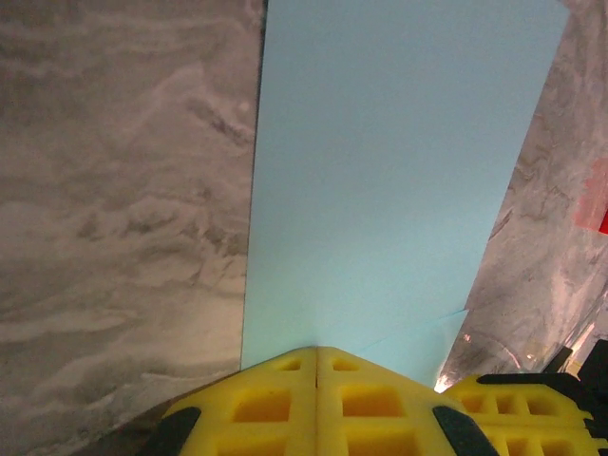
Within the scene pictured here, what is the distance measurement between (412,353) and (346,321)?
51mm

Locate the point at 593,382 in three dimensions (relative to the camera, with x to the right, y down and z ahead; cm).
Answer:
(12.3, 6.7, 16.0)

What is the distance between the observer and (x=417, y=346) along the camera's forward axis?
137 mm

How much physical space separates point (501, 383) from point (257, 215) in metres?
0.141

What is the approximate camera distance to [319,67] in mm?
66

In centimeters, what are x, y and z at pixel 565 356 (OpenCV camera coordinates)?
(30.0, 15.0, 43.0)

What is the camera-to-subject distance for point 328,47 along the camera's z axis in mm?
65

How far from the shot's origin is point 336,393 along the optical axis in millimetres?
68

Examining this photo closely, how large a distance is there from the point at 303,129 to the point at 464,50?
5.5 centimetres

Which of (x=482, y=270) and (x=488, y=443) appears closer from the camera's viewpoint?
(x=488, y=443)

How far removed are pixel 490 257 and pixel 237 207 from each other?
133 mm

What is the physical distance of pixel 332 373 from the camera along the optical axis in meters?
0.075

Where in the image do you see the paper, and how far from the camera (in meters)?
(389, 171), 0.089 meters

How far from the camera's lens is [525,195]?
6.43 inches

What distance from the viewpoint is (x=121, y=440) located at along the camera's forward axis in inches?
2.49

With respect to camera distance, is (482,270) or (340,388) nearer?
(340,388)

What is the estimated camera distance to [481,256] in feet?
0.492

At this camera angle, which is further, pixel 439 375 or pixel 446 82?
pixel 439 375
